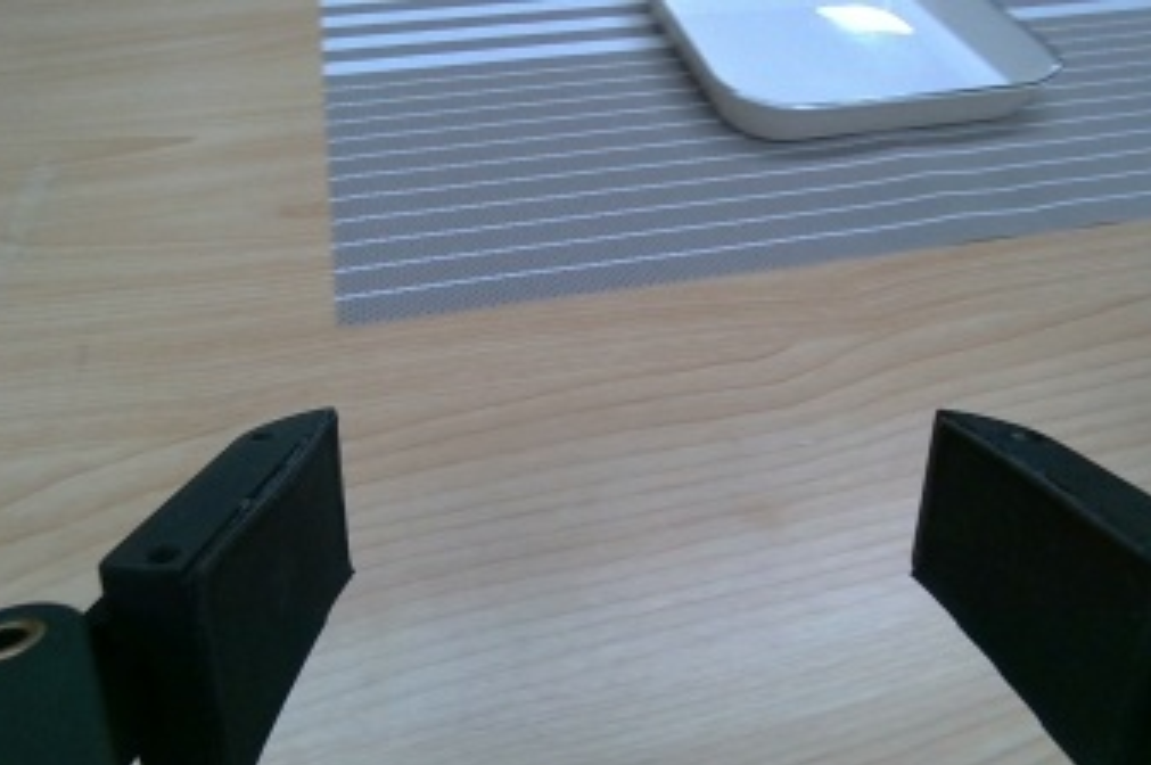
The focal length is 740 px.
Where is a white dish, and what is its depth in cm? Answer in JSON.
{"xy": [811, 66], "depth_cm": 32.7}
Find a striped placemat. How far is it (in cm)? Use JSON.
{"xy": [544, 175], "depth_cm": 27.4}
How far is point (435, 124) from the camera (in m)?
0.29
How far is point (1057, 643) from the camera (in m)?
0.08
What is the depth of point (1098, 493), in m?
0.08
